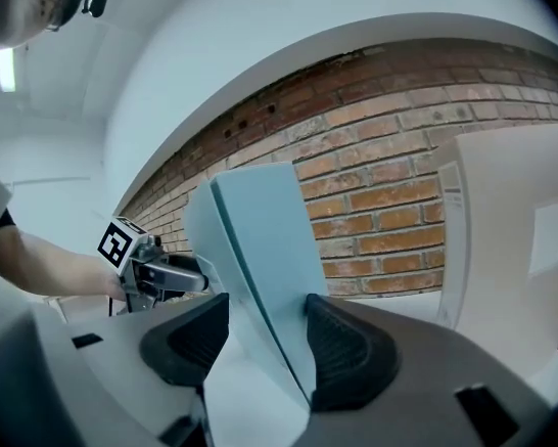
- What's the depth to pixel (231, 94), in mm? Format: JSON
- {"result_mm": 380}
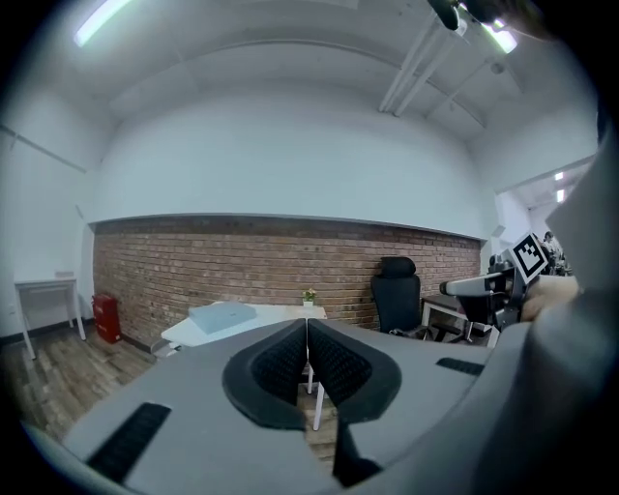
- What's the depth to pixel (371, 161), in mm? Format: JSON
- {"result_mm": 1109}
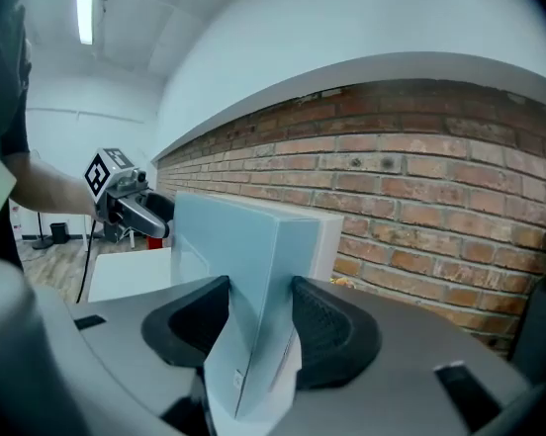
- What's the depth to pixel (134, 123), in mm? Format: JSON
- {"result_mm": 1665}
